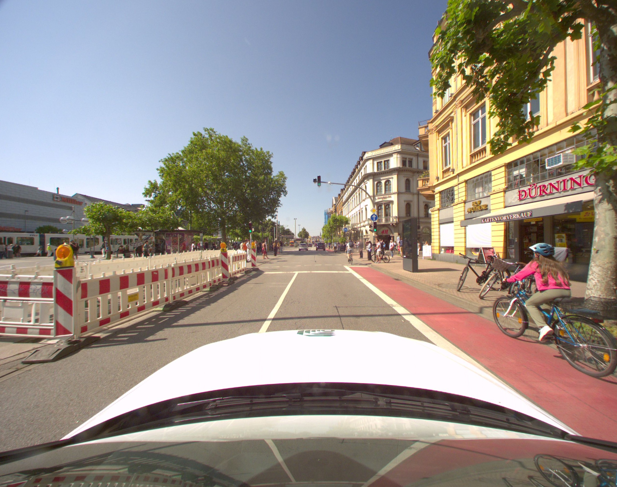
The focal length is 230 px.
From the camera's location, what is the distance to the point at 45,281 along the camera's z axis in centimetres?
390

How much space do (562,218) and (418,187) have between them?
30.4 feet

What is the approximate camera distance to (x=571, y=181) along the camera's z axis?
8.26 metres

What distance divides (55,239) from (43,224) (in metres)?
34.6

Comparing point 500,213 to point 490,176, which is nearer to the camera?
point 500,213

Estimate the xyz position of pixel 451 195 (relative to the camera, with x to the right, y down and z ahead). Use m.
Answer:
(10.23, -3.38, 17.05)

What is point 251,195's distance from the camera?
3687 centimetres

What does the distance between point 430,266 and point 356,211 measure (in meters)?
37.7

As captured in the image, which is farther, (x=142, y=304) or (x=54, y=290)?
(x=142, y=304)

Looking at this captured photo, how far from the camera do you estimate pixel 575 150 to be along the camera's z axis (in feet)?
12.9

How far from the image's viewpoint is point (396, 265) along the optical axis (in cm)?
1404

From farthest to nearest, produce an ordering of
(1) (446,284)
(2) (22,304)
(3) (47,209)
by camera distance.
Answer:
(3) (47,209) > (1) (446,284) > (2) (22,304)

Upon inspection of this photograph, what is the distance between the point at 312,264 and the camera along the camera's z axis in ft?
51.3

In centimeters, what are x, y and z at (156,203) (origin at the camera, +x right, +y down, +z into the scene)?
(-2052, -501, 3039)

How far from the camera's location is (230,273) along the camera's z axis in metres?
9.90

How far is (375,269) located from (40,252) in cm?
4475

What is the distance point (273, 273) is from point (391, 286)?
5992 millimetres

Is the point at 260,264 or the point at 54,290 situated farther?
the point at 260,264

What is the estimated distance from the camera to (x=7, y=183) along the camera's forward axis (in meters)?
49.5

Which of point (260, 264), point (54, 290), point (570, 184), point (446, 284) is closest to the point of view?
point (54, 290)

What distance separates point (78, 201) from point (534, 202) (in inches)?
3764

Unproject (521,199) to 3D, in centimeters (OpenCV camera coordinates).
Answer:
(933, -186, 1030)

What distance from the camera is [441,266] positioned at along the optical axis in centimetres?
1293
